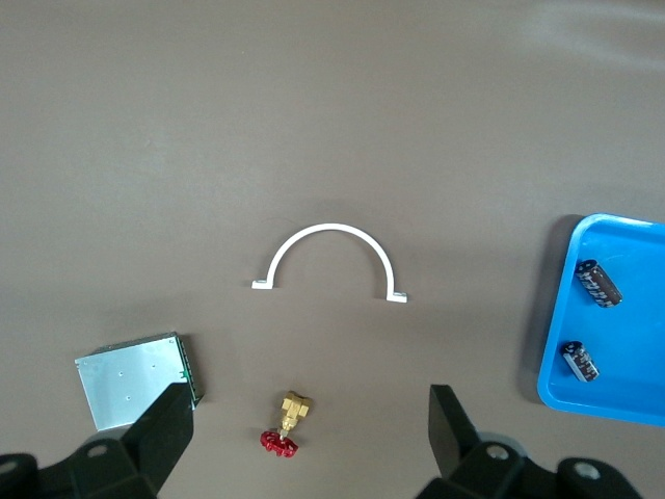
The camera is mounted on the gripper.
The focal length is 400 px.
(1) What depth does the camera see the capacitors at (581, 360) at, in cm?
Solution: About 52.2 centimeters
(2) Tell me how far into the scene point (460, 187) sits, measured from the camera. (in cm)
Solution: About 52.7 centimeters
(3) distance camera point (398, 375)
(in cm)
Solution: About 55.1 centimeters
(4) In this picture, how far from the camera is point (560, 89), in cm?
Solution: About 51.9 centimeters
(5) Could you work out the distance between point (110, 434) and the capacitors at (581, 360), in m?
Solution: About 0.630 meters
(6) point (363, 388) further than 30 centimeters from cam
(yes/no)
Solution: Yes
